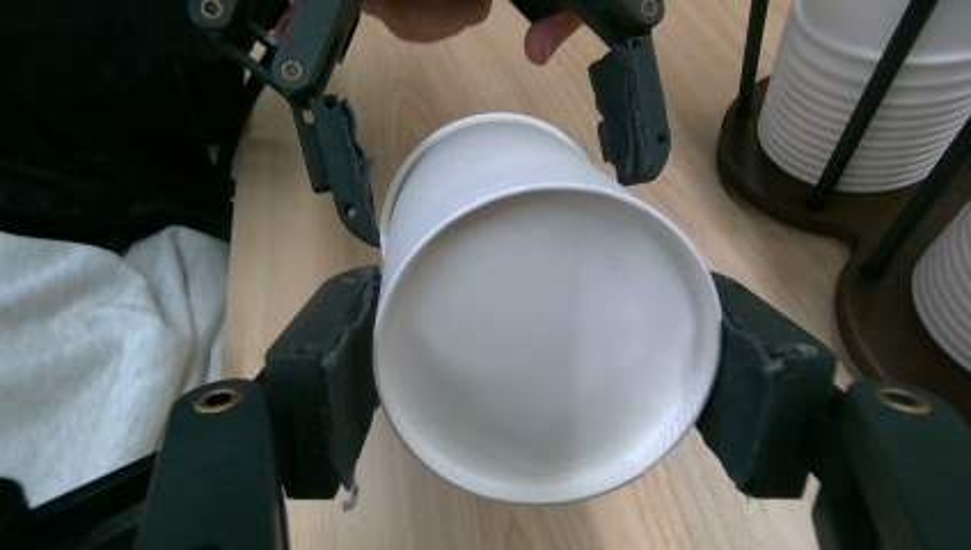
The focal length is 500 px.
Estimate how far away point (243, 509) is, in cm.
5.0
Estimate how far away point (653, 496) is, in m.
0.179
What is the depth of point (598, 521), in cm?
17.8
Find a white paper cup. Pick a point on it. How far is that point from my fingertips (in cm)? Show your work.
Where the fingertips would meet: at (523, 303), depth ≈ 11.2 cm
White paper cup: at (548, 333), depth ≈ 7.6 cm
Forward = object depth - fingertip depth = 7.6 - 11.2 = -3.6 cm
Right of the fingertips ≈ 0.1 cm
Down from the fingertips ≈ 0.2 cm
Straight-line distance = √(forward² + right² + down²) = √((-3.6)² + 0.1² + 0.2²) = 3.6 cm
